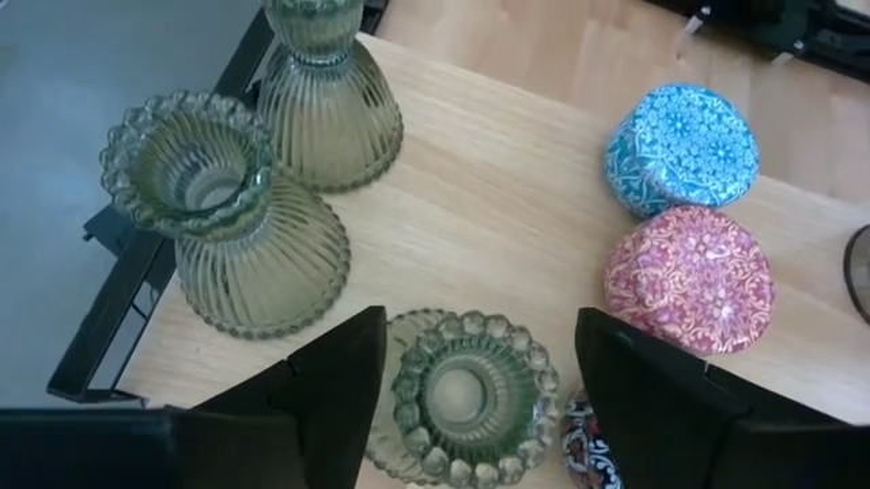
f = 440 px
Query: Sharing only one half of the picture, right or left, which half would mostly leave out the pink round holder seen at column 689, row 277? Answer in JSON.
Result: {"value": "left"}
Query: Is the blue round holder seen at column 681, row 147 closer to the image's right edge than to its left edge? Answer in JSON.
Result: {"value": "yes"}
